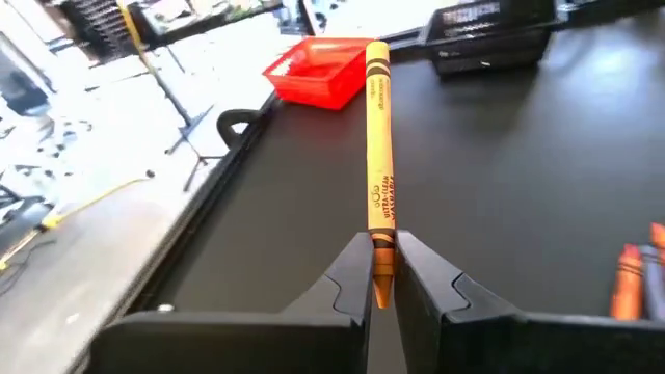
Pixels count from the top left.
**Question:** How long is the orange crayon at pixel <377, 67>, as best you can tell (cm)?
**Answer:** 9.2 centimetres

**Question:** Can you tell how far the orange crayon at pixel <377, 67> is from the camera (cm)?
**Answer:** 11.9 centimetres

